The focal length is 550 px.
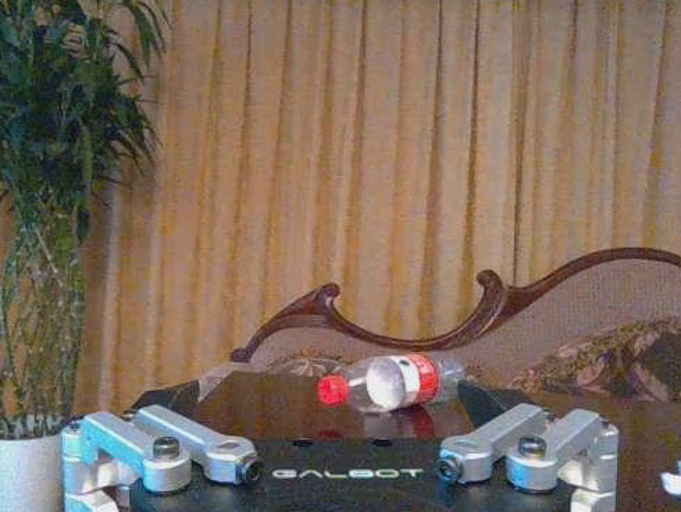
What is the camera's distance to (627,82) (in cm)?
251.9

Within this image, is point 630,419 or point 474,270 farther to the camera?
point 474,270

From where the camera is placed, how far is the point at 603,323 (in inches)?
73.43

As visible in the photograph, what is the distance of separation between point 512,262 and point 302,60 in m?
1.320

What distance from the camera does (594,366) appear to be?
1.688 m

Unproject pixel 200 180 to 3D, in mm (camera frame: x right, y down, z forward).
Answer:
(-651, -353, 2518)

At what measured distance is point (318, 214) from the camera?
8.207 feet

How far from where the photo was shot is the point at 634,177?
2.507 m

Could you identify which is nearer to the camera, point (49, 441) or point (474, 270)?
point (49, 441)

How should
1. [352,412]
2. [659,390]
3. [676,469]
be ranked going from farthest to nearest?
1. [659,390]
2. [352,412]
3. [676,469]

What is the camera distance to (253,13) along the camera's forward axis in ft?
8.284

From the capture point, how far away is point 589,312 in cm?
189.5

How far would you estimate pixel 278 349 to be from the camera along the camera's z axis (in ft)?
6.221

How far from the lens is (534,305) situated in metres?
1.966

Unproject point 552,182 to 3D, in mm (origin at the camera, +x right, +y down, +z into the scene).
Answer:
(941, -325, 2507)

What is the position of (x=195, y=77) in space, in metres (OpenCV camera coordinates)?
(-0.679, -0.835, 2.523)

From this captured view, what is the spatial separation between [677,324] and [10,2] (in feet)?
7.805

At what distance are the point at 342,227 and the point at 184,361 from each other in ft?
3.166

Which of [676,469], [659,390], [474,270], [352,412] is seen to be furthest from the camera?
[474,270]

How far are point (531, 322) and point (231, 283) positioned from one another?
131.2 cm

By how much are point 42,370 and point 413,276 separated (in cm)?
155.5

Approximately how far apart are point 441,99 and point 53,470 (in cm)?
213.8

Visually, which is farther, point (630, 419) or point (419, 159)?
point (419, 159)
